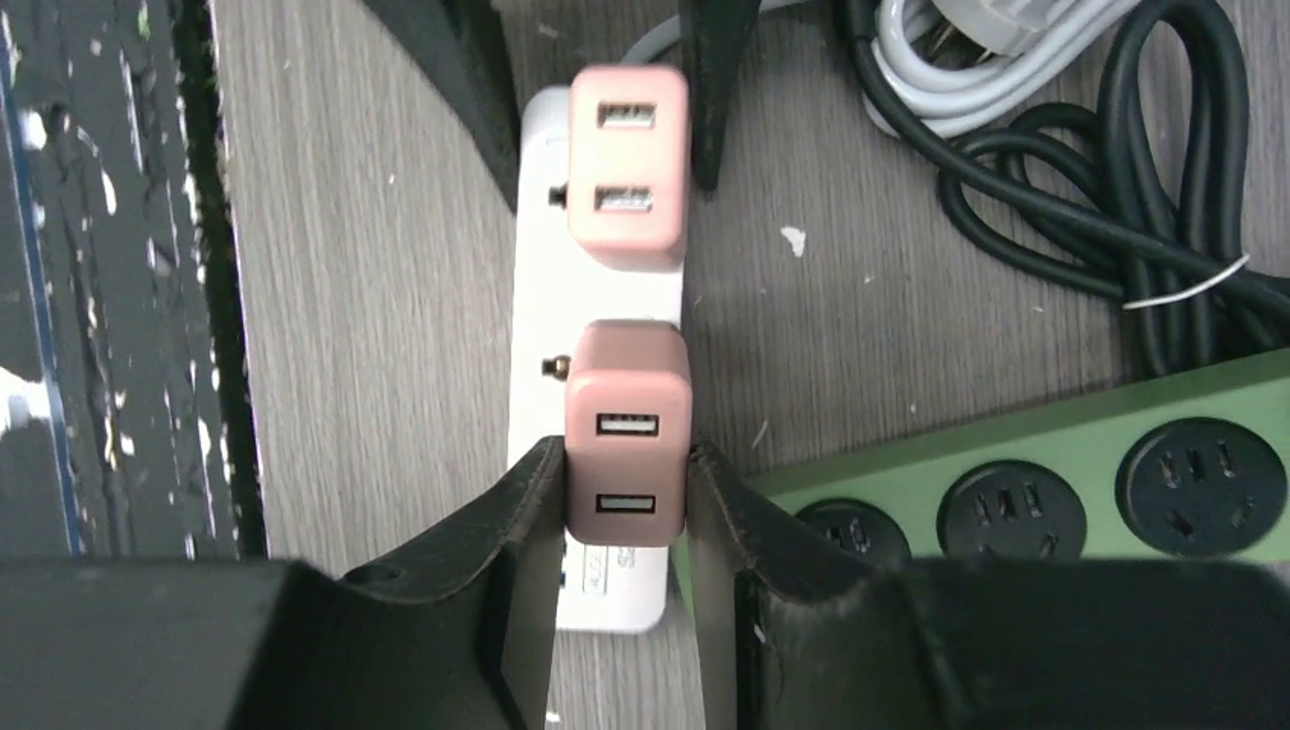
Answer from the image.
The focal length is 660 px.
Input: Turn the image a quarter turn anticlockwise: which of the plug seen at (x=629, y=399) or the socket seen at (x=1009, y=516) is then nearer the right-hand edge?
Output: The socket
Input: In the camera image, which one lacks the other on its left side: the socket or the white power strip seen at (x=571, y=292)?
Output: The white power strip
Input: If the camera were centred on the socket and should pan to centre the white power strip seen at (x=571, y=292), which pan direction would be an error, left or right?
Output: Right
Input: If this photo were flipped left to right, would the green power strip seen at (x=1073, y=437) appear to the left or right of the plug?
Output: Left
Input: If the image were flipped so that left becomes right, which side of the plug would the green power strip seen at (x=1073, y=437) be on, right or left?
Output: Left
